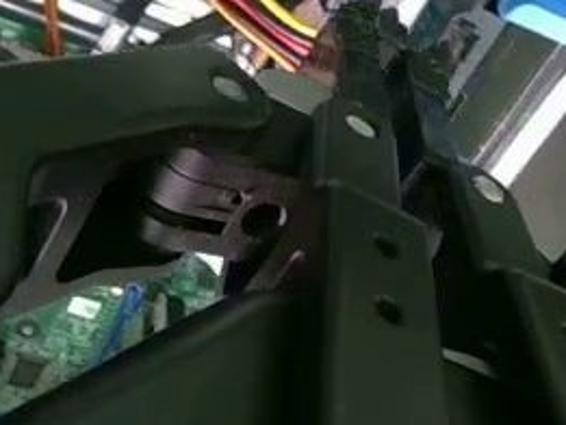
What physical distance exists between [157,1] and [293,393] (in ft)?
0.896

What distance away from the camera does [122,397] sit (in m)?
0.073

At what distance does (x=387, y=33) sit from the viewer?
15.7 cm

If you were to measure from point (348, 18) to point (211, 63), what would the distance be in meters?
0.049

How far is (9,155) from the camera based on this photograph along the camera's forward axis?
0.268 ft

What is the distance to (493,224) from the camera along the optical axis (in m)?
0.118

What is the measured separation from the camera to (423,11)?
0.174m

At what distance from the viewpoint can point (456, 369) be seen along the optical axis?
0.092 metres

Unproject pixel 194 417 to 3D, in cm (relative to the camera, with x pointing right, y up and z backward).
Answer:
(-0.7, -1.7, -7.4)

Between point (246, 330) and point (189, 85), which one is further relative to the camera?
point (189, 85)

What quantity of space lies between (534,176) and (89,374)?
0.776ft

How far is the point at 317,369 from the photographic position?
0.075 meters

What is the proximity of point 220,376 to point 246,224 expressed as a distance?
0.039m

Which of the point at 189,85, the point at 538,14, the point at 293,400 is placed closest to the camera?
the point at 293,400

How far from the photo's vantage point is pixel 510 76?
7.09 inches

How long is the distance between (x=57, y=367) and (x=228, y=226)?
0.341 metres

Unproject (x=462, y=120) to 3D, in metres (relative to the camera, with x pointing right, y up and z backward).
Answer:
(0.039, 0.020, -0.186)

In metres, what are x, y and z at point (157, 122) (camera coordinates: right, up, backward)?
(-0.014, 0.010, -0.097)

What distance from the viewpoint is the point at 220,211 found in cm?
11.3

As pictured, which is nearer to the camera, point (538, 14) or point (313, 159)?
point (313, 159)

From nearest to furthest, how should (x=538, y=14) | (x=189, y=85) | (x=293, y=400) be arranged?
(x=293, y=400) < (x=189, y=85) < (x=538, y=14)

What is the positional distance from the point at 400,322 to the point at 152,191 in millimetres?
39

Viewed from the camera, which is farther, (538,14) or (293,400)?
(538,14)
